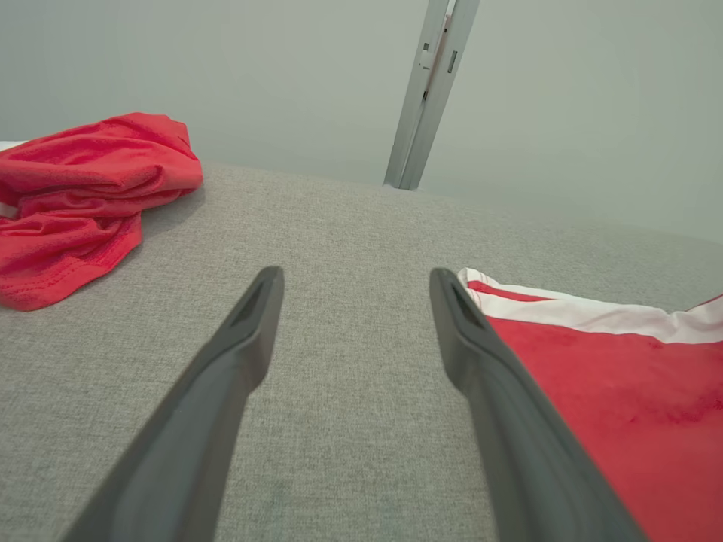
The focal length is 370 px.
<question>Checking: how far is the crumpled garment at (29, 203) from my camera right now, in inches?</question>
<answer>8.6 inches</answer>
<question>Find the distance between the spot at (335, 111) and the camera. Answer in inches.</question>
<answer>25.8 inches</answer>
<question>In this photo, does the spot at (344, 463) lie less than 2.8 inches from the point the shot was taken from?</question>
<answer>no</answer>
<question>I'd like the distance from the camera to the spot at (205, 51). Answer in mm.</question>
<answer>577 millimetres</answer>
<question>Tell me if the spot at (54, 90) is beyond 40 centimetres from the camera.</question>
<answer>yes</answer>
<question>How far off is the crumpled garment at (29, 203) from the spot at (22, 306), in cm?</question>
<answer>6.9 centimetres</answer>
